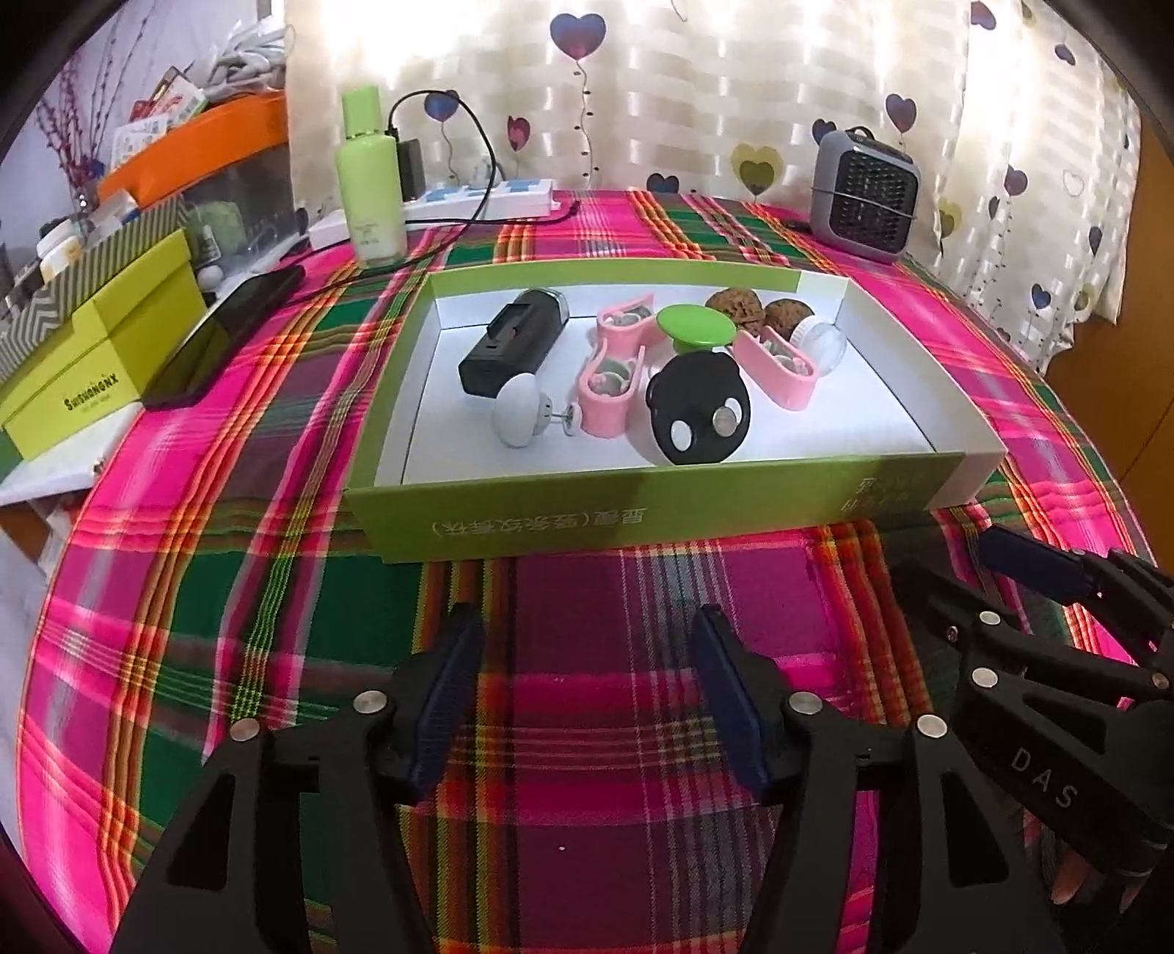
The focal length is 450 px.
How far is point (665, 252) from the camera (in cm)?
29.2
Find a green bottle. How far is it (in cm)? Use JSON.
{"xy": [372, 176], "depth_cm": 24.0}
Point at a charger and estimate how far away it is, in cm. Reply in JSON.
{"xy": [410, 170], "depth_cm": 32.7}
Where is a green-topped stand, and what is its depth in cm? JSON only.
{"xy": [695, 326], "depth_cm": 16.9}
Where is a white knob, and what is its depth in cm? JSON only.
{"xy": [516, 417], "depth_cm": 15.4}
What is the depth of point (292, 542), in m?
0.139
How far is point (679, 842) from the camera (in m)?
0.086
